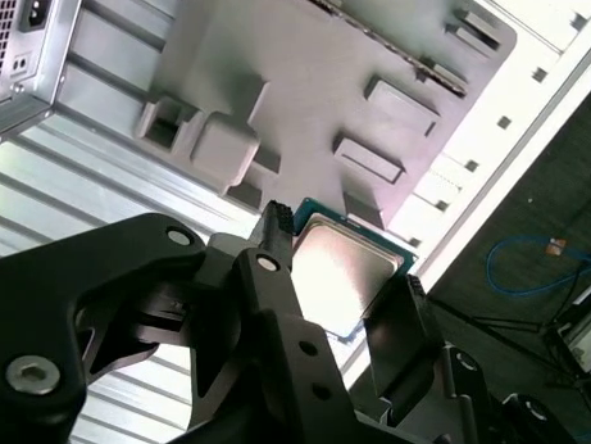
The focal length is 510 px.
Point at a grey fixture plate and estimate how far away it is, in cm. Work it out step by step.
Position in the image: (332, 119)
Edge pixels: (158, 70), (465, 116)
Span in the image = sqrt((465 - 158)^2 + (116 - 70)^2) = 310 px
Physical span: about 23.1 cm
Depth = focal length * physical span / span in the image = 510 * 23.1 / 310 = 38.0 cm
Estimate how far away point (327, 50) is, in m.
0.36
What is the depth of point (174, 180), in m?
0.42
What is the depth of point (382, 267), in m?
0.14
